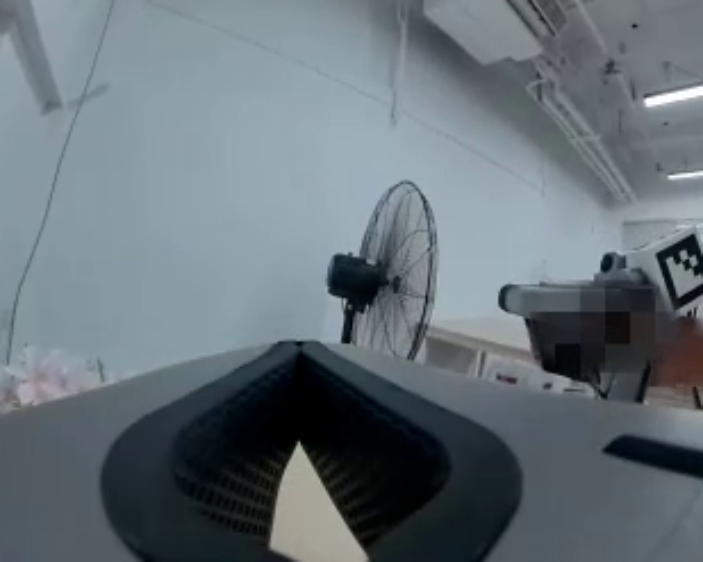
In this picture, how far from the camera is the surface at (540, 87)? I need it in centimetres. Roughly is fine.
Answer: approx. 248cm
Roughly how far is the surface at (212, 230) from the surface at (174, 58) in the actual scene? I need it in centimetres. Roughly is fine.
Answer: approx. 79cm
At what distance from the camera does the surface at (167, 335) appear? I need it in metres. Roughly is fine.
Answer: approx. 1.36m
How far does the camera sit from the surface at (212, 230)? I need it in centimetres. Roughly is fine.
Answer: approx. 140cm
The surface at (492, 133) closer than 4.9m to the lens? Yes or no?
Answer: yes
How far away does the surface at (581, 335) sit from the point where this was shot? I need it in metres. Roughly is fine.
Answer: approx. 0.28m
